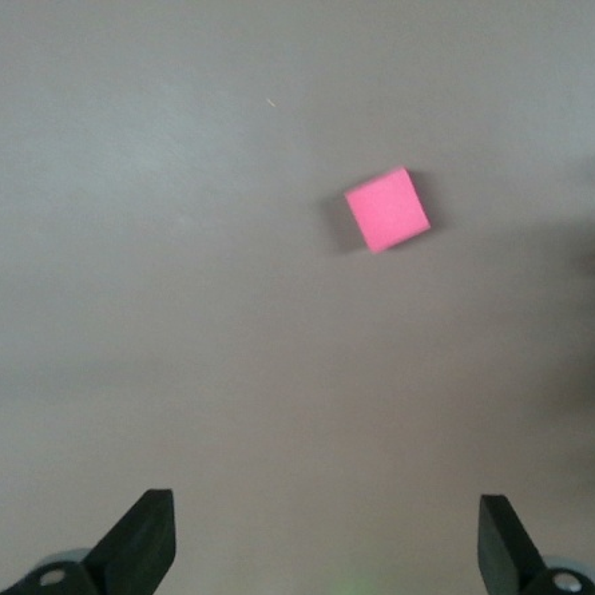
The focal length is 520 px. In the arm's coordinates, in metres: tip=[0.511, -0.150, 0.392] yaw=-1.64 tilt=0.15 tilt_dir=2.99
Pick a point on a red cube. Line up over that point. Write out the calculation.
Red cube: pixel (387, 210)
Going straight down, the gripper lands at: (354, 296)
Gap right in the image ≈ 0.034 m
Gap up in the image ≈ 0.091 m
Image right, in the arm's axes = (cos(yaw), sin(yaw)) = (cos(-1.64), sin(-1.64)) = (-0.069, -0.998)
Image up, in the arm's axes = (-sin(yaw), cos(yaw)) = (0.998, -0.069)
Move = gap right × image right + gap up × image up = 0.034 × (-0.069, -0.998) + 0.091 × (0.998, -0.069) = (0.088, -0.040) m
Goal = tip + move = (0.511, -0.150) + (0.088, -0.040) = (0.599, -0.190) m
Length of the move = √(0.088² + (-0.040)²) = 0.097 m
Already lined up (within 0.02 m)? 0.097 ≥ 0.02, so no
